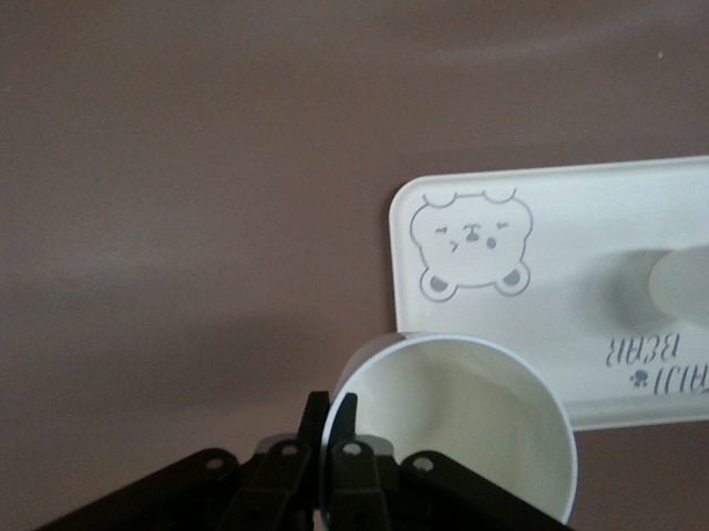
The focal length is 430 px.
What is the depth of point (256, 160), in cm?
35.3
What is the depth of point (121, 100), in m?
0.348
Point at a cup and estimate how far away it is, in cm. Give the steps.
Pixel: (678, 284)
Endpoints: (678, 250), (678, 319)
Apparent span = 319 − 250 = 69 px
Real span ≈ 5.5 cm
Distance = focal length × real span ÷ apparent span = 430 × 5.5 ÷ 69 = 34.3 cm
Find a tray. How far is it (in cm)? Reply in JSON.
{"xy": [533, 260], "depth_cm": 36.0}
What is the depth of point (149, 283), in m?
0.356
